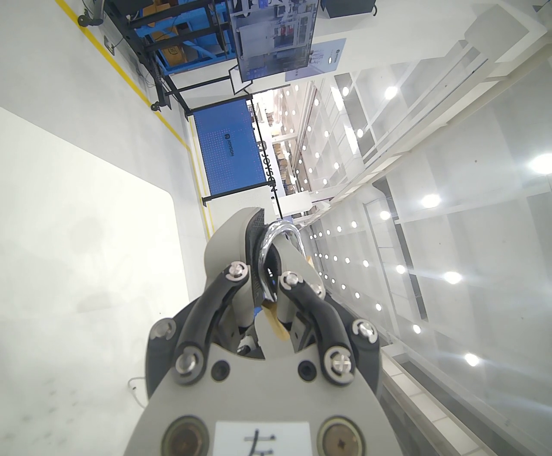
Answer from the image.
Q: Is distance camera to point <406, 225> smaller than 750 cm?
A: Yes
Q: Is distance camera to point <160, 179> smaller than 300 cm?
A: Yes
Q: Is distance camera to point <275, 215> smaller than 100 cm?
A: No
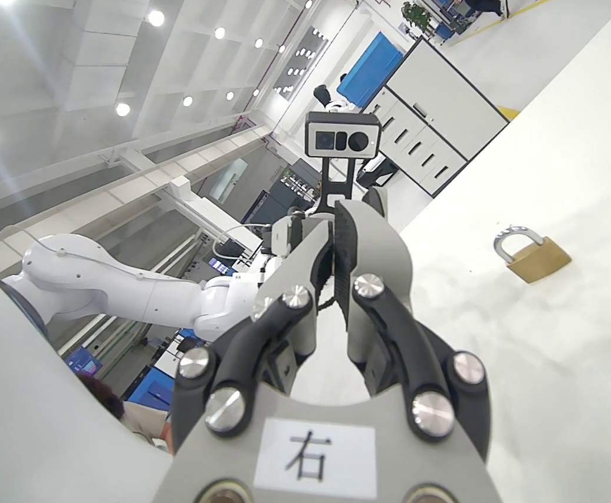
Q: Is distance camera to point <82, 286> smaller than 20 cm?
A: No
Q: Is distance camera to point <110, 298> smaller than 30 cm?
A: No
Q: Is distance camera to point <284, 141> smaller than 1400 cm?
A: Yes
